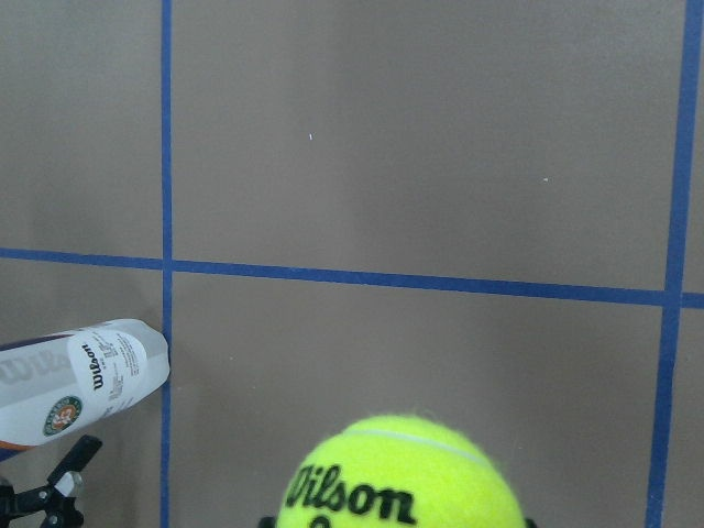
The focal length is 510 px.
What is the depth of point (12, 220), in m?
0.517
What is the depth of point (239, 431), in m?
0.445
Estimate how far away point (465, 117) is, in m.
0.368
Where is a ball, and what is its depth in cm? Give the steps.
Position in the image: (392, 472)
Edge pixels: (297, 471), (497, 471)
Size in pixels = 497 - 297 = 200 px
Actual size ~ 5.1 cm
Distance = focal length * actual size / size in pixels = 510 * 5.1 / 200 = 13.0 cm
